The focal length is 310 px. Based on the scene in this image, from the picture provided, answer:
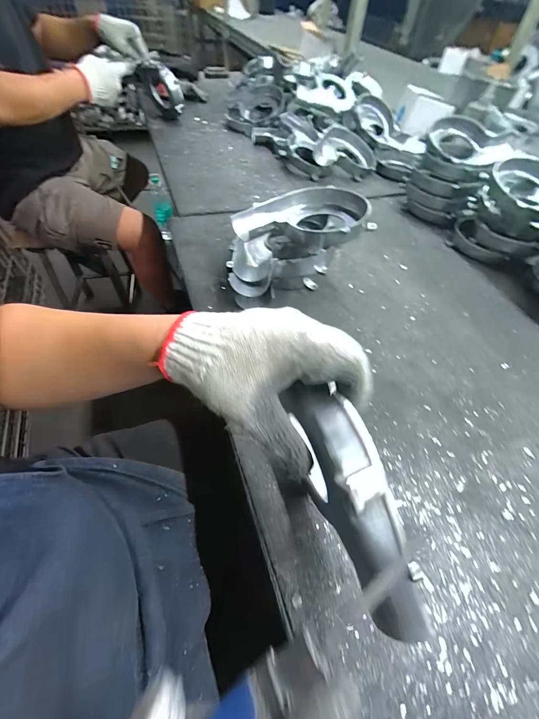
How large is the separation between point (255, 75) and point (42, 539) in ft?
4.447

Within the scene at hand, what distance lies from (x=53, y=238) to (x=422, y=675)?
44.17 inches

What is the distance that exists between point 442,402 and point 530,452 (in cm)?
11.1

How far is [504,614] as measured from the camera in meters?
0.281

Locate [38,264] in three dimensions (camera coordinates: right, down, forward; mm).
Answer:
(-862, -355, 1152)

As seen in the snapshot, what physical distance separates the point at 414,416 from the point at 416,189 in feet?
1.828

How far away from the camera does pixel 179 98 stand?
0.912m

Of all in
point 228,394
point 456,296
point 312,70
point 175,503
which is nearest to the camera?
point 228,394

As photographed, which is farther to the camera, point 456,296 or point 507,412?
point 456,296

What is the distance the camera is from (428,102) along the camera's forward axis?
3.110 ft

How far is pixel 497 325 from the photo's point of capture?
20.02 inches

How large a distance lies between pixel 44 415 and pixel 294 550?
43.7 cm

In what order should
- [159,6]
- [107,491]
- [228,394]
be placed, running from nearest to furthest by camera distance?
[228,394] → [107,491] → [159,6]

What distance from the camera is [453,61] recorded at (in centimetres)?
158.7

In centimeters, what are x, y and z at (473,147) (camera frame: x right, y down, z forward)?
(45.1, -46.9, 68.3)

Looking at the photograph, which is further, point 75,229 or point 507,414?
point 75,229

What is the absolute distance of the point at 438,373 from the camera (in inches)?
17.49

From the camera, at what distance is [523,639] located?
0.271m

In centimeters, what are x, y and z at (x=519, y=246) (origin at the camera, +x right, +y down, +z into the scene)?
(46.5, -21.1, 57.5)

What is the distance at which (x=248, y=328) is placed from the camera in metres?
0.213

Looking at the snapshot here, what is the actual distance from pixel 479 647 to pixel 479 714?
1.65 inches

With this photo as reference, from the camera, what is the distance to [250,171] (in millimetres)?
785
